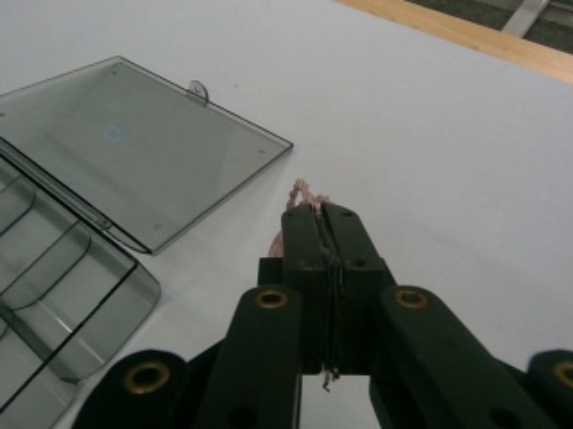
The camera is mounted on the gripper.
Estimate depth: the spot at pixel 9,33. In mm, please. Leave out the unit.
361

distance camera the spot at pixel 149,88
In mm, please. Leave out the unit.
308

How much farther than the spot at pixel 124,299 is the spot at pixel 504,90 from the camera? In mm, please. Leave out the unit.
59

